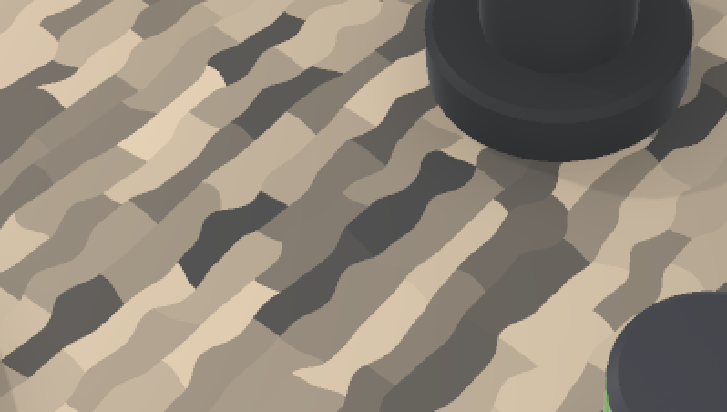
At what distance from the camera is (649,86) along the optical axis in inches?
27.01

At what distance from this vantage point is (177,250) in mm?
695

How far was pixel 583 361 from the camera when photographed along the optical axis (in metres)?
0.64

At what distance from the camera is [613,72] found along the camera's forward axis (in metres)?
0.69

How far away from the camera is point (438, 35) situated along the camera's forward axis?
2.349ft
